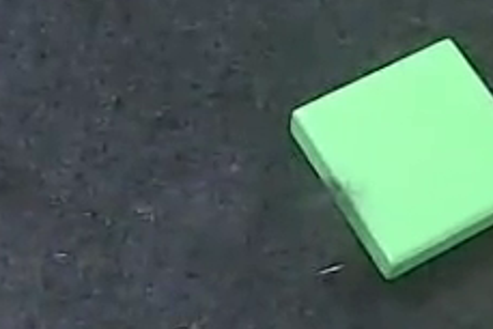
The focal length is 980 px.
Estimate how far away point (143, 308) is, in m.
0.172
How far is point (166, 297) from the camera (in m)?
0.173
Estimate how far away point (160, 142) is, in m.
0.185
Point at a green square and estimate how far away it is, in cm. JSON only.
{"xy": [423, 153], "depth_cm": 17.3}
